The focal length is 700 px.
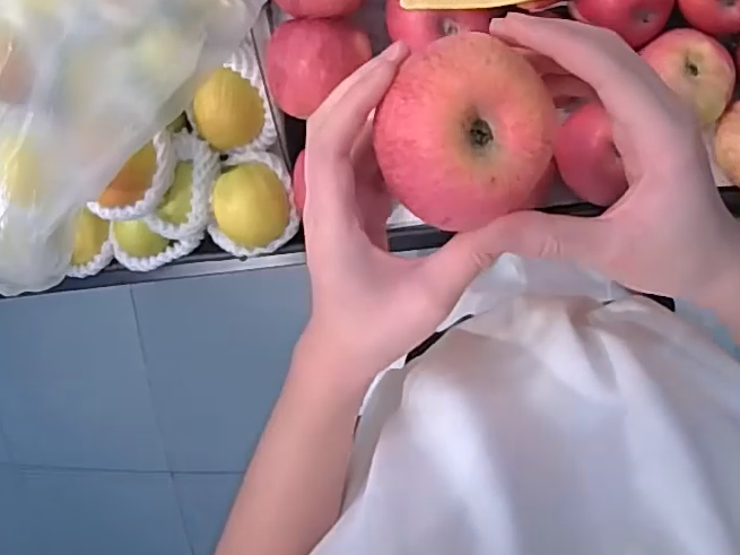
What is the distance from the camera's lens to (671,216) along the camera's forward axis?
27.7cm

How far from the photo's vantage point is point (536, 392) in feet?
1.18

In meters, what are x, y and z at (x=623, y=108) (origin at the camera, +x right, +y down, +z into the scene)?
(0.102, -0.069, 0.264)

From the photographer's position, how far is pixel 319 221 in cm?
31.7

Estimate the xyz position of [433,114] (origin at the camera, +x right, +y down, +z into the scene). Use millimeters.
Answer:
(25, -67, 280)

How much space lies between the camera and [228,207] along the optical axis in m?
0.57

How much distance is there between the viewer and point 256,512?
0.41 m

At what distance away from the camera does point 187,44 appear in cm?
45.9

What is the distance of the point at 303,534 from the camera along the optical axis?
0.40m

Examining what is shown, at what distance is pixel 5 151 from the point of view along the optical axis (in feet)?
1.18

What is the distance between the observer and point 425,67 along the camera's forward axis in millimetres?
284
